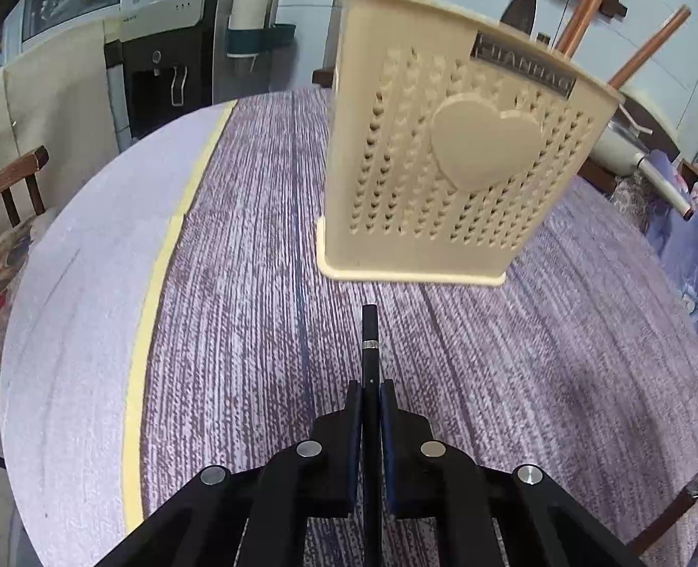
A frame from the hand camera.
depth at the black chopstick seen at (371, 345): 13.5 centimetres
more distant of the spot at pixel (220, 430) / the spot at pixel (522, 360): The spot at pixel (522, 360)
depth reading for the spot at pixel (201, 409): 12.4 centimetres
